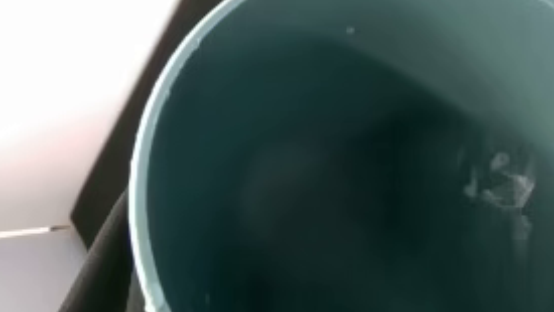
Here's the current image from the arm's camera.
How much deeper does the surface at <31, 244> sit in the image than the surface at <121, 29>?
Answer: Around 3.8 inches deeper.
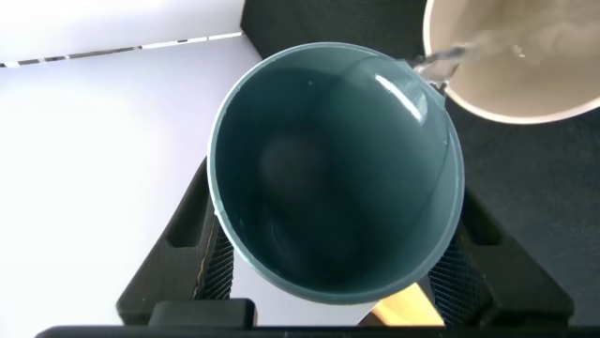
How much deeper does the surface at <44, 98> sit in the image than the beige cup at <516, 56>?
Answer: Around 6.2 inches deeper.
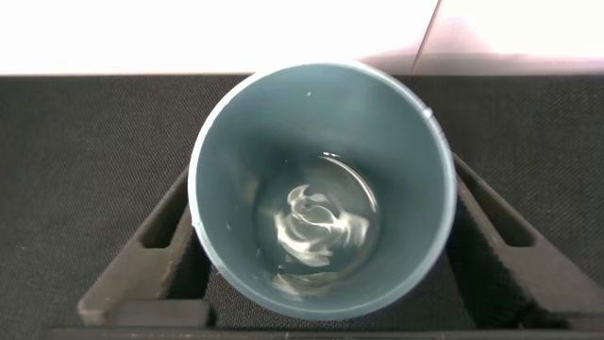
How much deeper does the surface at <232, 290> sit in the image than the surface at <570, 315>?
Answer: Around 4.5 inches deeper.
